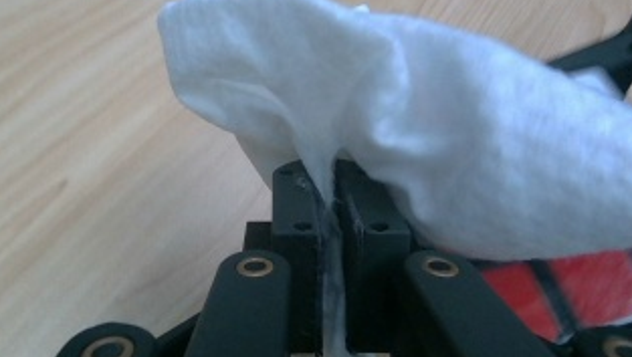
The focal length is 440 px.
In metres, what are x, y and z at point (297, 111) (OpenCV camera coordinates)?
(-0.004, -0.015, 0.096)

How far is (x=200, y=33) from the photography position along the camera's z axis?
9.2 cm

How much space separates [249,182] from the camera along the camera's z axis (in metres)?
0.20

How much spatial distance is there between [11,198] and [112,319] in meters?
0.07

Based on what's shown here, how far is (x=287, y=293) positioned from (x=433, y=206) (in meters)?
0.04

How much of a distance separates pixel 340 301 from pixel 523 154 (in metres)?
0.04

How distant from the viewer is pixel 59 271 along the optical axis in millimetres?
166

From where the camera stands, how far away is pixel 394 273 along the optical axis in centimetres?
7.7

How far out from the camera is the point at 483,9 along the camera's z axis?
284mm

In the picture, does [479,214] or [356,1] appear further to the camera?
[356,1]

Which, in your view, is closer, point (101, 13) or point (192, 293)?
point (192, 293)

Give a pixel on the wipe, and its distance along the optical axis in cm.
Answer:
[461,144], 8.3 cm

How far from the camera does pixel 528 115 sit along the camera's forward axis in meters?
0.08

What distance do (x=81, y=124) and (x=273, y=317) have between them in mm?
183

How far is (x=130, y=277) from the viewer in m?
0.17

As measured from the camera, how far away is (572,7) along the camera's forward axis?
11.71 inches

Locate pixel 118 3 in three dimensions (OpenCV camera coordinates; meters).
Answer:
(-0.115, -0.102, 0.246)

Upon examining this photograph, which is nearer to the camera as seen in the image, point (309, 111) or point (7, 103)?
point (309, 111)
